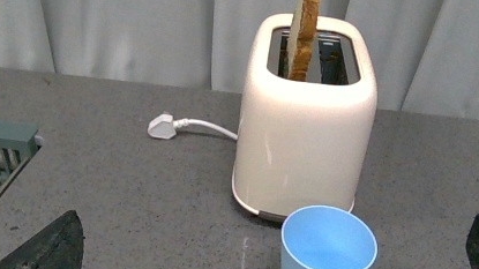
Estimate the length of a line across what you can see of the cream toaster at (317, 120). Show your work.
Real size ≈ 12.7 cm
Edge pixels: (240, 110), (370, 127)
Size in pixels = sqrt((370 - 240)^2 + (127 - 110)^2) = 131 px
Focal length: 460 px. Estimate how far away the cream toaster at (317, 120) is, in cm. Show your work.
Distance from the camera = focal length * real size / size in pixels = 460 * 12.7 / 131 = 44.6 cm
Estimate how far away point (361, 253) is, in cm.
39.2
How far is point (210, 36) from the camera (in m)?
0.71
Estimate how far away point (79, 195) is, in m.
0.53
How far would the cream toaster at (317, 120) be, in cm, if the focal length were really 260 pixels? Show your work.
Distance from the camera = focal length * real size / size in pixels = 260 * 12.7 / 131 = 25.2 cm
